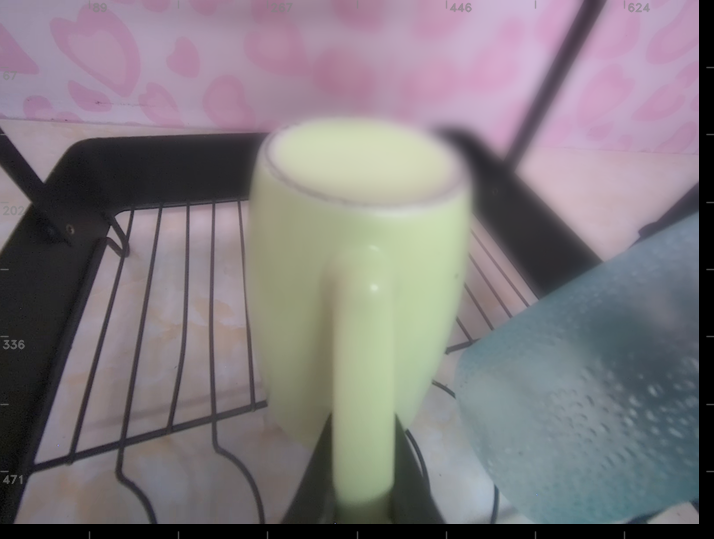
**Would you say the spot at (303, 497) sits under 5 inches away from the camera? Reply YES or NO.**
YES

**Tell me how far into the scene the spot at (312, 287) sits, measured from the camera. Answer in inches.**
about 2.7 inches

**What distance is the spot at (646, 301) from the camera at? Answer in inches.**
about 3.4 inches

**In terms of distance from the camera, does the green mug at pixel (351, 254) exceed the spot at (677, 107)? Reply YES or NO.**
NO

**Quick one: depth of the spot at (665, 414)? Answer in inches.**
about 3.2 inches

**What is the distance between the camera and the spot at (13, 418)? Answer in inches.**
about 4.6 inches

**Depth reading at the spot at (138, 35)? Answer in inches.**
about 12.0 inches

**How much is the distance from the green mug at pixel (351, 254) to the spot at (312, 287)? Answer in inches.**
about 0.5 inches

